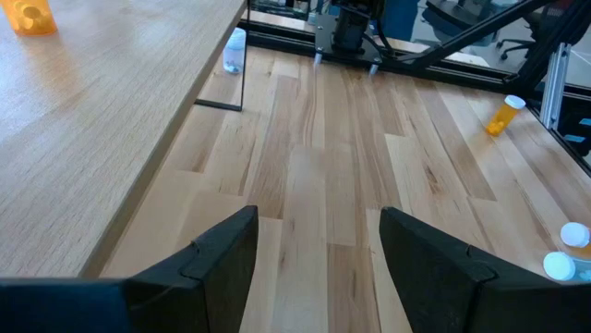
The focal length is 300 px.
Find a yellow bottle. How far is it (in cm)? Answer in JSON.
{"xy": [513, 104], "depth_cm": 43.4}
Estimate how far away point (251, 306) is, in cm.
23.2
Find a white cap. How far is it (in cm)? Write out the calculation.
Pixel: (575, 235)
Edge pixels: (574, 246), (577, 222)
Size in the image = √((577 - 574)² + (246 - 222)²) = 24 px
Physical size ≈ 2.6 cm
Depth = focal length · physical size / size in the image = 300 · 2.6 / 24 = 32.5 cm
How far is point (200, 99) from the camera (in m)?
0.409
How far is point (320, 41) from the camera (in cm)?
56.0
